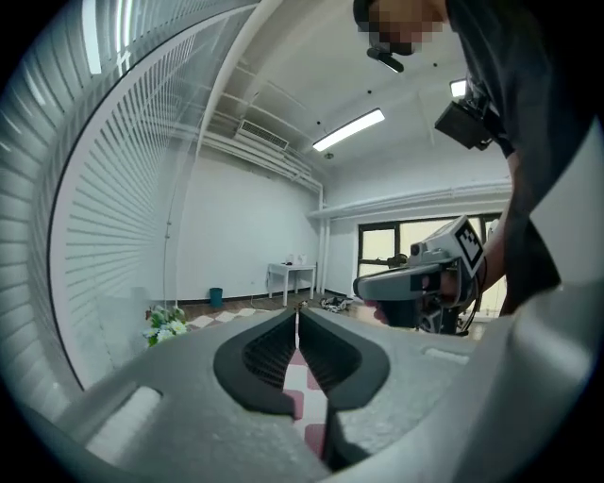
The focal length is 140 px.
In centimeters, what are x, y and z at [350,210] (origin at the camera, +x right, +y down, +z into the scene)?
(109.6, -67.8, 298.3)

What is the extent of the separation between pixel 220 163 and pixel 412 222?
3.883 metres

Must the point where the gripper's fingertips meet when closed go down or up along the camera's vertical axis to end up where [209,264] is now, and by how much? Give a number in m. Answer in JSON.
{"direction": "down", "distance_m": 0.328}

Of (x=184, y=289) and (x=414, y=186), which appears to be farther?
(x=414, y=186)

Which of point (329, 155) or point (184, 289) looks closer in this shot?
point (184, 289)

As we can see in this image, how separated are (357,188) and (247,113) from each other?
9.060ft

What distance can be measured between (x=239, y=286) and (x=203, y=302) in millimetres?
698

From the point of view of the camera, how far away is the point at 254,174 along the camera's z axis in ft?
8.973

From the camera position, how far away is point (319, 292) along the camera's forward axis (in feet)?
11.726

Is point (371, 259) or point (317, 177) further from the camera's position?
point (317, 177)

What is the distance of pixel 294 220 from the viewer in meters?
3.529

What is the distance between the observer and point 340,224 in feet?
11.679

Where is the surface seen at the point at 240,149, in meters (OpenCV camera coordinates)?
(-1.064, -1.630, 2.143)

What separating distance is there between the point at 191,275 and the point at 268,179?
2.435 metres

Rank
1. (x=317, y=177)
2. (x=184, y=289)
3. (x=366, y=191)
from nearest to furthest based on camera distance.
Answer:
(x=184, y=289) → (x=366, y=191) → (x=317, y=177)

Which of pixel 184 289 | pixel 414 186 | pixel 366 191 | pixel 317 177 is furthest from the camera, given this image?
pixel 317 177

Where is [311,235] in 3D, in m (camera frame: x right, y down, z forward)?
(0.320, -0.179, 3.994)

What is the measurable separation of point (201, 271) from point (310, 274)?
258.4 centimetres

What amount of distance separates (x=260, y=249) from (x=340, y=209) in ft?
6.248

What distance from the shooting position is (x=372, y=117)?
4.621ft

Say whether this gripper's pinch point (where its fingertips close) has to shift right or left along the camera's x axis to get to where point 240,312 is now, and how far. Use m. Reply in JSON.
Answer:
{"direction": "left", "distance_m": 0.309}

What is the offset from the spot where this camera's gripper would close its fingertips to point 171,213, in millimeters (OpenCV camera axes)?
(-1121, -296, 856)

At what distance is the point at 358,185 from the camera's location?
3125 mm

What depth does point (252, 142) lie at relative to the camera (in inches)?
82.13

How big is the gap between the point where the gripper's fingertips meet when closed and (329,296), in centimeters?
356.4

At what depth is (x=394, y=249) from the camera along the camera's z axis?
2708mm

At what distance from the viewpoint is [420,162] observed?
2.140 m
